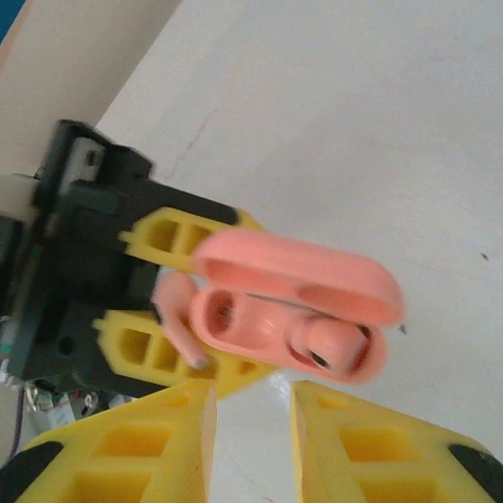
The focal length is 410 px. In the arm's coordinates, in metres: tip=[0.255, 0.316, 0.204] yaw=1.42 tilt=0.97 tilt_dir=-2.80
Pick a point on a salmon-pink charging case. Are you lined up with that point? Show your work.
Salmon-pink charging case: pixel (285, 303)
Going straight down, the gripper lands at: (435, 398)
Offset right in the picture: about -0.004 m
Offset up in the picture: about 0.028 m
Picture right, in the arm's axes = (cos(yaw), sin(yaw)) = (cos(1.42), sin(1.42)) = (0.150, 0.989)
Picture up, in the arm's axes = (-sin(yaw), cos(yaw)) = (-0.989, 0.150)
Move = offset right * picture right + offset up * picture up = -0.004 * (0.150, 0.989) + 0.028 * (-0.989, 0.150) = (-0.028, 0.000) m
New position = tip + move = (0.255, 0.316) + (-0.028, 0.000) = (0.227, 0.316) m
Length of the move = sqrt((-0.028)^2 + 0.000^2) = 0.028 m
Lined up (within 0.02 m)? 0.028 >= 0.02, so no
